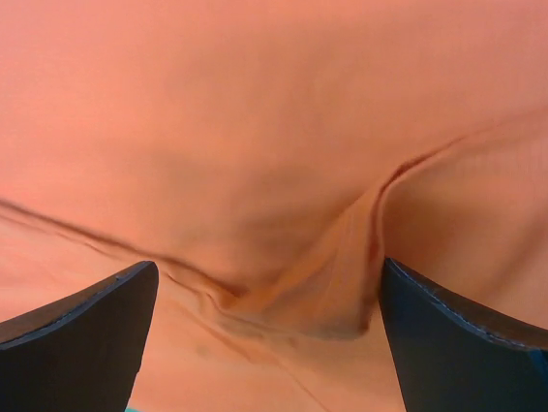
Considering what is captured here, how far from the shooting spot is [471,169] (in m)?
0.14

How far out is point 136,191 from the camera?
0.20 metres

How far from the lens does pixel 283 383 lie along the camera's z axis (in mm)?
187

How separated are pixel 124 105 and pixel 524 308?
20.3 centimetres

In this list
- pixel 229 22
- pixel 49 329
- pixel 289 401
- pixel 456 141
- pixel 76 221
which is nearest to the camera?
pixel 49 329

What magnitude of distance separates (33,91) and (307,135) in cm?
15.7

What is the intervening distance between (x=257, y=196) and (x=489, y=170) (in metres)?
0.10

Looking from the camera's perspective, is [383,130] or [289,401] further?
[289,401]

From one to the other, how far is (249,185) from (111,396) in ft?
0.34

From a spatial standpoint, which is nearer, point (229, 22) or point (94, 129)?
point (229, 22)

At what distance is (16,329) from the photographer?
0.08m

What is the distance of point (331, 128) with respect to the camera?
0.527ft

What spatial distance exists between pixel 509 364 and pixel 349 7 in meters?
0.13

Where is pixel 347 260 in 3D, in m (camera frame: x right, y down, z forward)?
(0.030, 0.022, 0.157)

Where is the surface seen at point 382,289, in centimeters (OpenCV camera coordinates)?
(4.1, 3.1, 14.2)

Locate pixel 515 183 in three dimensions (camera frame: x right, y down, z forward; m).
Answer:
(0.090, -0.008, 0.140)

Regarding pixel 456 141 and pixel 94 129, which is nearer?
pixel 456 141

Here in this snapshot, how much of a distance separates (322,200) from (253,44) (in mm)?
73

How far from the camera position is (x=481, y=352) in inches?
2.78

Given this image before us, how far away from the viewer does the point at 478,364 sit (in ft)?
0.24

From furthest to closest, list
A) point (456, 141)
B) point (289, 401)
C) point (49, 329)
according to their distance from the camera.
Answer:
point (289, 401), point (456, 141), point (49, 329)

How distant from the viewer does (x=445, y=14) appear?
0.449 feet

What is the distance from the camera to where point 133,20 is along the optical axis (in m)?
0.18
